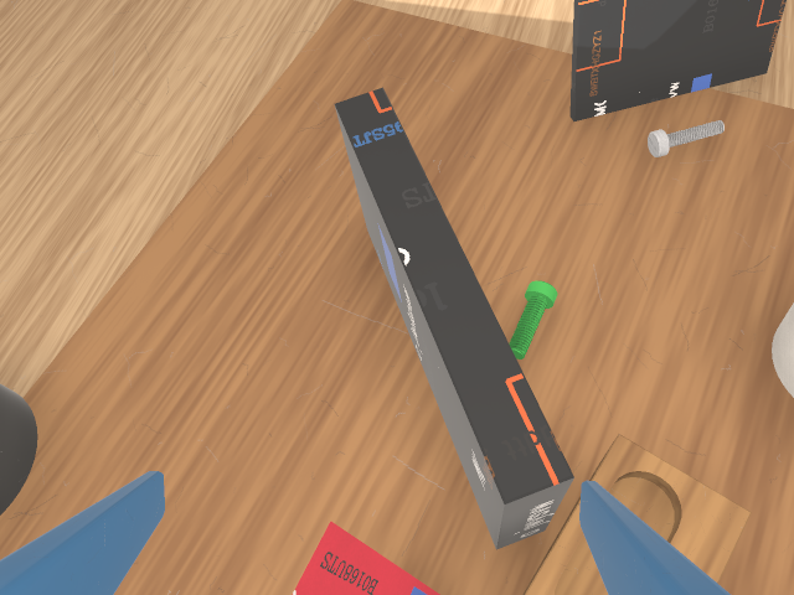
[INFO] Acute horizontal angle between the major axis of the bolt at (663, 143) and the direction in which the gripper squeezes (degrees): 16 degrees
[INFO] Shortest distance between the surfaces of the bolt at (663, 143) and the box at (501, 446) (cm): 14.9 centimeters
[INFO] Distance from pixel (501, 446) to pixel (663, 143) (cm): 24.1 centimeters
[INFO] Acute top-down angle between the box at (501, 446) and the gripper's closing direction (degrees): 69 degrees
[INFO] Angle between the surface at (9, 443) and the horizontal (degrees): 90 degrees
